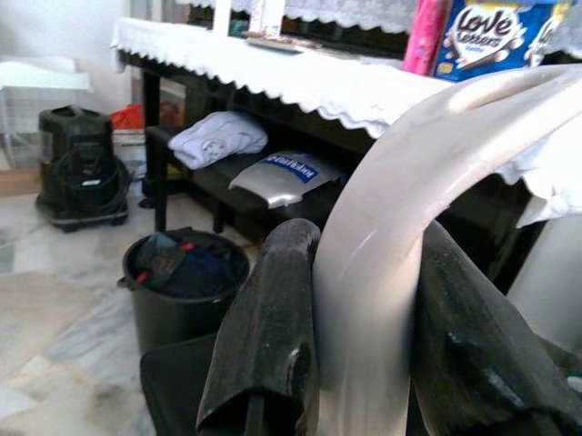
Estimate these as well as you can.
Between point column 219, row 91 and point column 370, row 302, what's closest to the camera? point column 370, row 302
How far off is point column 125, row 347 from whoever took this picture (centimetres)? roughly 90 centimetres
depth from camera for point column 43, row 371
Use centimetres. roughly 82 centimetres
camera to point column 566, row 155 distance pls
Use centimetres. roughly 47 centimetres
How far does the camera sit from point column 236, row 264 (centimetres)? roughly 86 centimetres
